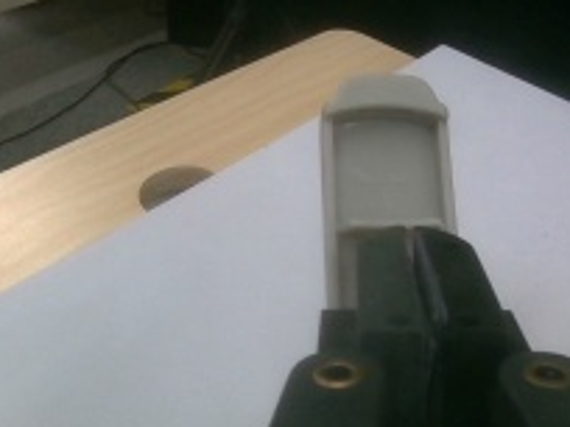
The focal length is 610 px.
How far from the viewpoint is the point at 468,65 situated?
451 millimetres

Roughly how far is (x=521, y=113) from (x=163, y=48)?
60.90 inches

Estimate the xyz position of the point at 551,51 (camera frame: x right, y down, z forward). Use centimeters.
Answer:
(34.6, -21.0, 76.1)

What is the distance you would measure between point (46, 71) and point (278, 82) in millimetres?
1408

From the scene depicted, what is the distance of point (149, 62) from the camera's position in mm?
1748

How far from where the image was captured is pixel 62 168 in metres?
0.372

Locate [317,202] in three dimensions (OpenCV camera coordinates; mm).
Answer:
(18, -6, 327)

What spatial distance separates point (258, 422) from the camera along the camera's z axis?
9.13 inches

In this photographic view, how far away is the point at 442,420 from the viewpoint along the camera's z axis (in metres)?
0.078

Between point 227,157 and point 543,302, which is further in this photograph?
point 227,157

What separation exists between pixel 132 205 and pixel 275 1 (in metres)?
1.005

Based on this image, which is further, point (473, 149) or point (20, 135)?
point (20, 135)

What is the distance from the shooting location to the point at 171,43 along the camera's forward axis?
1.764 metres

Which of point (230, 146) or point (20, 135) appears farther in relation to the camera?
point (20, 135)

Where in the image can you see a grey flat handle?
[386, 168]

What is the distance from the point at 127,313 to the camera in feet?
0.880

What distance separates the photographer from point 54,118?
1.536 m

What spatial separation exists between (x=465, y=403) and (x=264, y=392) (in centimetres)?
17.2
